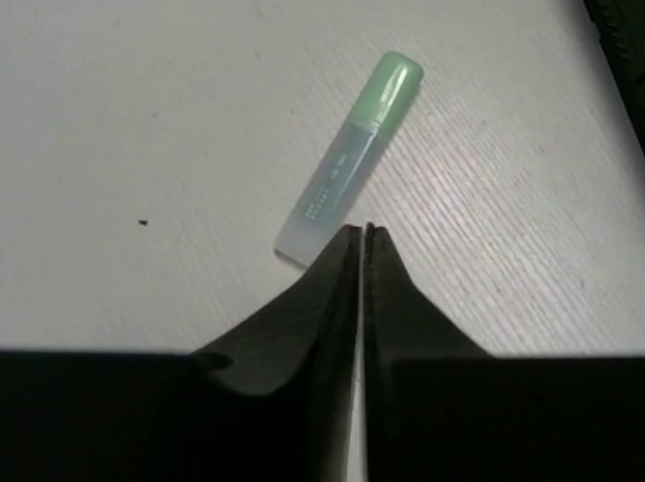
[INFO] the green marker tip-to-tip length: 0.118 m
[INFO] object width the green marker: 0.024 m
